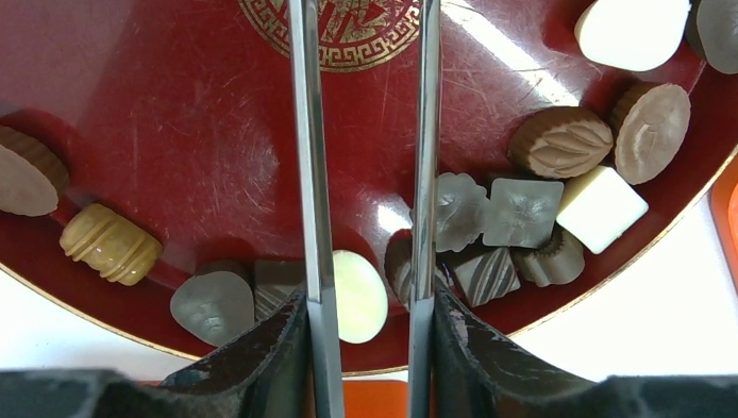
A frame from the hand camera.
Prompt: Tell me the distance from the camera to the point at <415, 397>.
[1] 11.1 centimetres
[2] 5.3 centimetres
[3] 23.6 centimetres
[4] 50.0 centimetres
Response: [1]

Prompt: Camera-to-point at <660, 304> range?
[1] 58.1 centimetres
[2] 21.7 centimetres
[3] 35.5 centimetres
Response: [2]

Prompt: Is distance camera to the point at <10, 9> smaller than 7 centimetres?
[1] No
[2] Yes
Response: [1]

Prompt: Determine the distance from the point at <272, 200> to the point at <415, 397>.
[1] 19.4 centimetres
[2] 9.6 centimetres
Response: [2]

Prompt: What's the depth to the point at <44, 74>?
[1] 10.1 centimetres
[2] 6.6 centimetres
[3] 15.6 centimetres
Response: [3]

